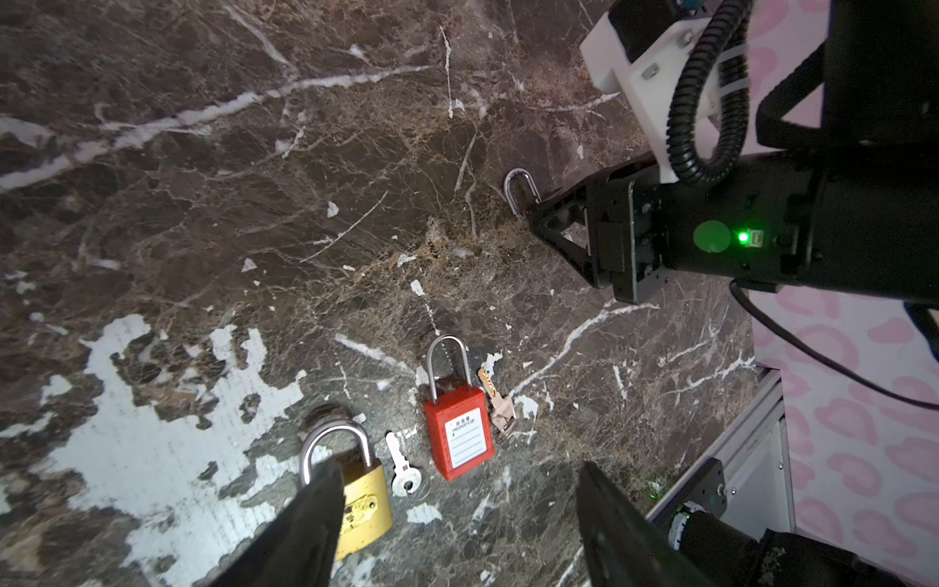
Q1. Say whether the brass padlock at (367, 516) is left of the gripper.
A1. Yep

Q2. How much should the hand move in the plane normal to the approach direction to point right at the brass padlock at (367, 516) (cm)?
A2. Shift 5.0 centimetres to the left and 10.7 centimetres down.

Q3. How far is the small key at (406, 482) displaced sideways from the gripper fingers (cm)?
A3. 3.2 centimetres to the left or so.

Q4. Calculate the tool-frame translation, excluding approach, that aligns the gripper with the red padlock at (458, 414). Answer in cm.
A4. The in-plane displacement from the gripper axis to the red padlock at (458, 414) amounts to 0.3 centimetres to the right and 7.5 centimetres down.

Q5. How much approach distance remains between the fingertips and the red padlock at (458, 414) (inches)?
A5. About 3.8 inches.

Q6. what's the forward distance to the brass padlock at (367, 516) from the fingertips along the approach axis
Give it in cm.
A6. 5.6 centimetres ahead.

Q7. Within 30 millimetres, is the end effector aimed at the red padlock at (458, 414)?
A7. Nope

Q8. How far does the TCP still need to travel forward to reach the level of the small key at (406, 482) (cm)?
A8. I'd say 8.2 centimetres.

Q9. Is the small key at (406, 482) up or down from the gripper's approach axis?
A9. In the gripper frame, pointing straight at the small key at (406, 482) requires the gripper to move down.

